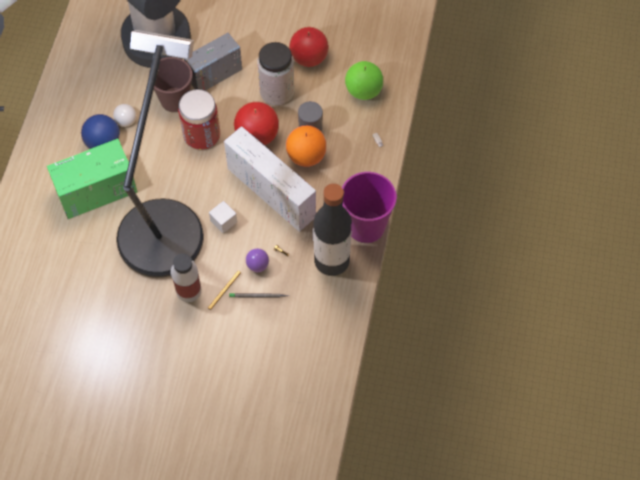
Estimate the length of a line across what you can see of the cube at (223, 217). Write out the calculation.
Physical size ≈ 4.2 cm
Edges: (214, 208), (231, 225)
Size in the image = sqrt((231 - 214)^2 + (225 - 208)^2) = 24 px
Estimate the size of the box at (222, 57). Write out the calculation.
Physical size ≈ 9.9 cm
Edges: (192, 75), (239, 48)
Size in the image = sqrt((239 - 192)^2 + (75 - 48)^2) = 54 px
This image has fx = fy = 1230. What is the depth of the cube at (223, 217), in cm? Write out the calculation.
Distance from the camera = focal length * physical size / size in the image = 1230 * 4.2 / 24 = 215.2 cm
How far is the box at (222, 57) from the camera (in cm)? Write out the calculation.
Distance from the camera = focal length * physical size / size in the image = 1230 * 9.9 / 54 = 225.5 cm
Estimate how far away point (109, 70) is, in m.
2.220
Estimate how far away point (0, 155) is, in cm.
298.2
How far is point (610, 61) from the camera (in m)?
3.111
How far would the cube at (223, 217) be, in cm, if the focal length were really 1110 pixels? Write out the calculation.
Distance from the camera = focal length * physical size / size in the image = 1110 * 4.2 / 24 = 194.2 cm
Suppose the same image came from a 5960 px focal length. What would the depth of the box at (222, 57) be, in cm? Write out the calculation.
Distance from the camera = focal length * physical size / size in the image = 5960 * 9.9 / 54 = 1092.7 cm
